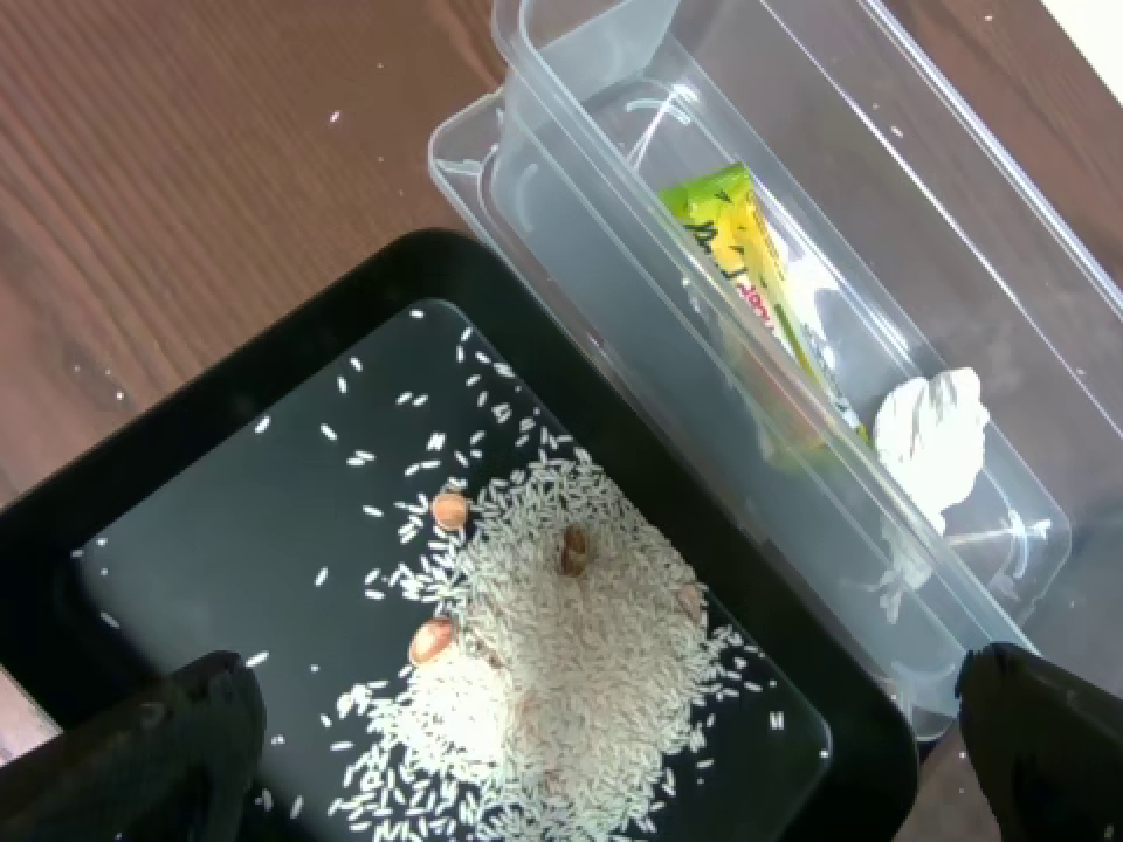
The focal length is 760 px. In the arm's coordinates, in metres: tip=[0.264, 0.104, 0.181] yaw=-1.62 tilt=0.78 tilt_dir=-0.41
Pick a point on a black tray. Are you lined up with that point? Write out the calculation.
Black tray: pixel (202, 511)
Where the gripper would land if lowered vertically: (427, 652)
Error right in the picture: about -0.079 m
Error up in the picture: about 0.047 m
Picture right, in the arm's axes = (cos(yaw), sin(yaw)) = (cos(-1.62), sin(-1.62)) = (-0.049, -0.999)
Picture up, in the arm's axes = (-sin(yaw), cos(yaw)) = (0.999, -0.049)
Move = error right * picture right + error up * picture up = -0.079 * (-0.049, -0.999) + 0.047 * (0.999, -0.049) = (0.051, 0.077) m
Target = tip + move = (0.264, 0.104) + (0.051, 0.077) = (0.315, 0.181) m
Distance to move = sqrt(0.051^2 + 0.077^2) = 0.092 m
Lined up (within 0.02 m)? 0.092 >= 0.02, so no
